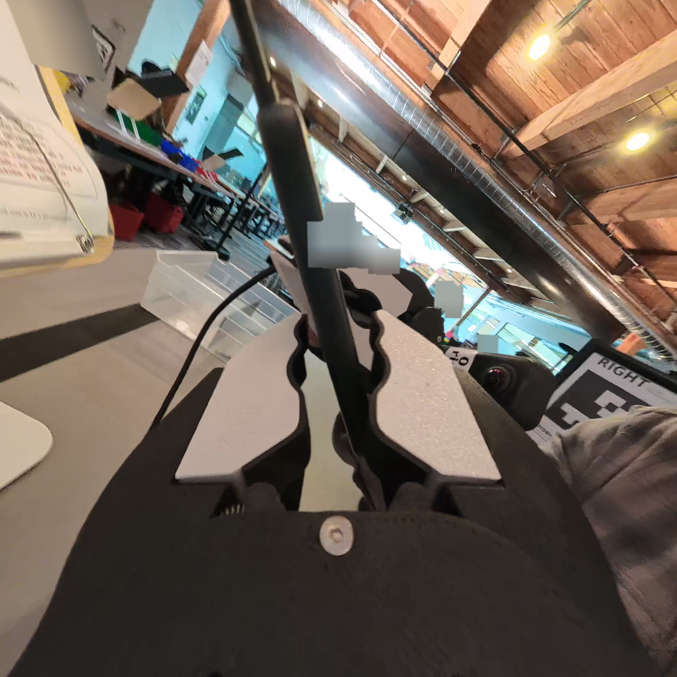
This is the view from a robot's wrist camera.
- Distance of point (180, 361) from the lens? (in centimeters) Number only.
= 43.5
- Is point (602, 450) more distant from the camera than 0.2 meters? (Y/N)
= Y
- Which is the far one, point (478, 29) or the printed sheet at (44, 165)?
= point (478, 29)
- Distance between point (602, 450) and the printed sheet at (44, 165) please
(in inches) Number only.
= 22.3
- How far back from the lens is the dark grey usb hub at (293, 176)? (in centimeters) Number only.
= 7.1
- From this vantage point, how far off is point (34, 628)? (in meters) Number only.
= 0.168
